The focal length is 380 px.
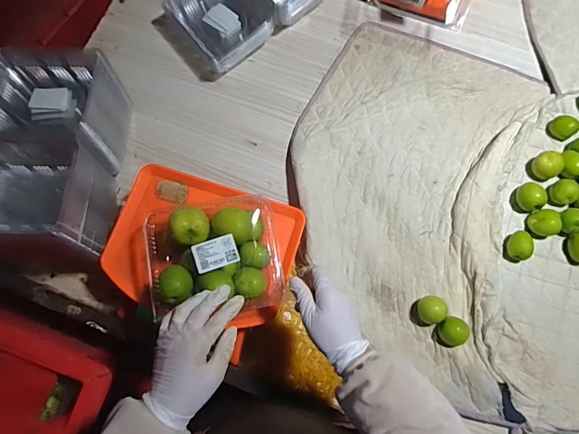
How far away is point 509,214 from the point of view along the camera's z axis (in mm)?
763

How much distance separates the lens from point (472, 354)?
0.70 meters

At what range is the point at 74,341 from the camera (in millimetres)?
806

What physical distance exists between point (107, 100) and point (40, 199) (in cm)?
20.7

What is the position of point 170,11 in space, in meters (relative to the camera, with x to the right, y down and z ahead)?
(-0.259, -0.449, 0.832)

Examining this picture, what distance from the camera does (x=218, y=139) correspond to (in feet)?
2.68

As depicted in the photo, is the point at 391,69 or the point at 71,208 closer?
the point at 71,208

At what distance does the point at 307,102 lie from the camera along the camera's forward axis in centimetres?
83.0

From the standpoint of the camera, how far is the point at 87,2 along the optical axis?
1361 millimetres

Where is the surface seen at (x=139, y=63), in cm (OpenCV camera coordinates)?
(-33.5, -34.4, 85.4)

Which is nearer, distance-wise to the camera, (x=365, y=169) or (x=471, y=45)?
(x=365, y=169)

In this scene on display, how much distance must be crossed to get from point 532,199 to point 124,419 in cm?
76.7

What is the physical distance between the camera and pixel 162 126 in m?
0.82

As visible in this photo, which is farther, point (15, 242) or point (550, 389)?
point (15, 242)

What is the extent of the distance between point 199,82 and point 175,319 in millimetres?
566

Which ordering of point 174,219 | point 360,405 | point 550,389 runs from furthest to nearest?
point 550,389, point 174,219, point 360,405

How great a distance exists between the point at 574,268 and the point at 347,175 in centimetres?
47.4

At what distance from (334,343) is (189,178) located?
373 mm

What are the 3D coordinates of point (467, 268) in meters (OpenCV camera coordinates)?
(0.338, 0.098, 0.725)

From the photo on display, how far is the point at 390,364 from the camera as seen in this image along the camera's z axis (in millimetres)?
441

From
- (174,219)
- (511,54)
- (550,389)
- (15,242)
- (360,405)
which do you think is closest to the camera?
(360,405)

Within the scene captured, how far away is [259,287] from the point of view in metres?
0.57

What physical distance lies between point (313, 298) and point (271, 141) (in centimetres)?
41.2
